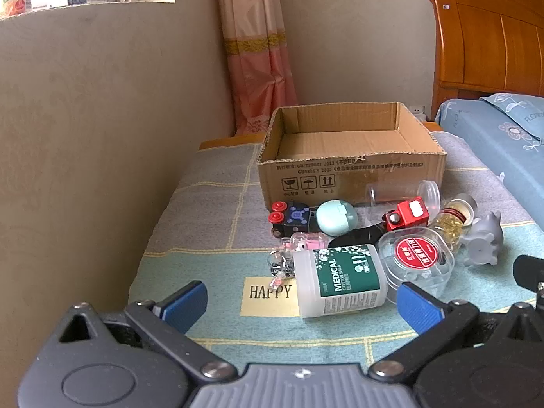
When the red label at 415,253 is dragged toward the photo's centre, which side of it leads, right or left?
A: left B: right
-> A: left
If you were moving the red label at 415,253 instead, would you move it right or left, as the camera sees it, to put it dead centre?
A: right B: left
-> B: left
